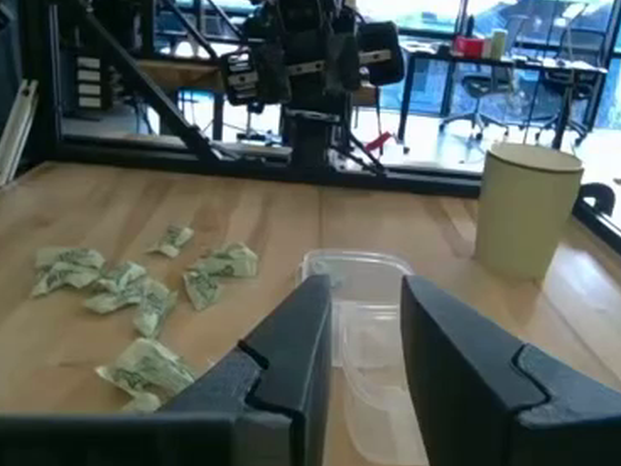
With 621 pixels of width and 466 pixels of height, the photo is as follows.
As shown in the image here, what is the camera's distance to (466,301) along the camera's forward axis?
1.623 feet

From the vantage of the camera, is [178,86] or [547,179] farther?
[178,86]

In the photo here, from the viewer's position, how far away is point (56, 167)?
72.8cm

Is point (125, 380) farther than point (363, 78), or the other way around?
point (363, 78)

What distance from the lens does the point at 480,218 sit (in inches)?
22.51

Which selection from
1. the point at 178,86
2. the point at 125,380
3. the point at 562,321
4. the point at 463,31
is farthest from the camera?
the point at 463,31

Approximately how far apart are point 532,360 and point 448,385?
15mm

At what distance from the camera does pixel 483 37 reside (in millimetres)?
4027

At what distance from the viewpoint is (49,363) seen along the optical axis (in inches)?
14.36

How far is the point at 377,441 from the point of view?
320mm

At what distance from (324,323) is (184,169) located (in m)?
0.69

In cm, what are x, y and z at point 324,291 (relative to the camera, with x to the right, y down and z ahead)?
(0.3, 1.0, 9.9)

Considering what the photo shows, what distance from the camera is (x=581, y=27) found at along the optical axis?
425.7 cm

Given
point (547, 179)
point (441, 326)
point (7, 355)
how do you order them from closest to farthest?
point (441, 326) < point (7, 355) < point (547, 179)

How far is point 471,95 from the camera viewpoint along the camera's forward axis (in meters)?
4.26

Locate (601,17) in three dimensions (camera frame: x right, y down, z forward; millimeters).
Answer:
(2311, -1707, 4220)

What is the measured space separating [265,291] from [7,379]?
203 millimetres

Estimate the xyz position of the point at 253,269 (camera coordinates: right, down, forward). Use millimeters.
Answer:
(-52, 33, 512)

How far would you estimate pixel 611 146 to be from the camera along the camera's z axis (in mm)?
4416

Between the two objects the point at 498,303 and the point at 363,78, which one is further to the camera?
the point at 363,78

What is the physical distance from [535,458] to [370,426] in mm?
286

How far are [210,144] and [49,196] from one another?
0.21 meters

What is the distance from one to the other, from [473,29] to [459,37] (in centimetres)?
34.4
